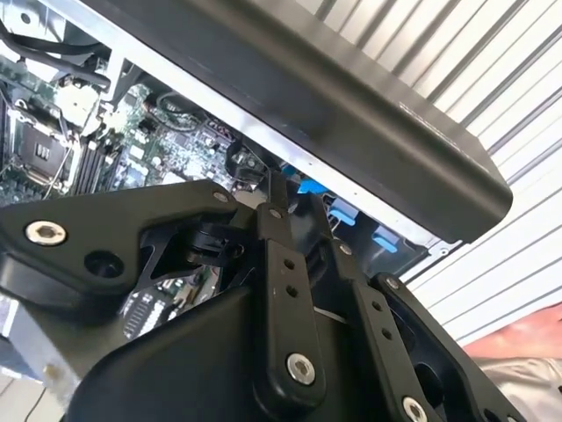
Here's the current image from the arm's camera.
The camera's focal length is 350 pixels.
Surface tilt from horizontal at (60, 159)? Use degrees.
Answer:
0
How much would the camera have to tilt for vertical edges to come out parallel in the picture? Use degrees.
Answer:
52
